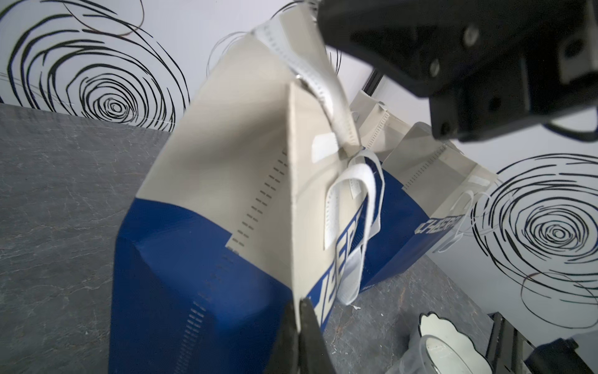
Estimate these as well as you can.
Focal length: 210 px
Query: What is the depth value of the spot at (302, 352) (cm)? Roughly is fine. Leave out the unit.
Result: 7
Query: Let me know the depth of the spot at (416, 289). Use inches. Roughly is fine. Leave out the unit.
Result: 19
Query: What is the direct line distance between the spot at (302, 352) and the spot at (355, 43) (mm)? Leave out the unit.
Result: 122
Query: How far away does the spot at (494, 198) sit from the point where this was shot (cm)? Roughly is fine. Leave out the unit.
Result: 58
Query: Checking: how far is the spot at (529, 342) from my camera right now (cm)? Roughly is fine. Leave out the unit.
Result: 53
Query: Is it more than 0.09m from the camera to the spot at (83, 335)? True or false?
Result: True.
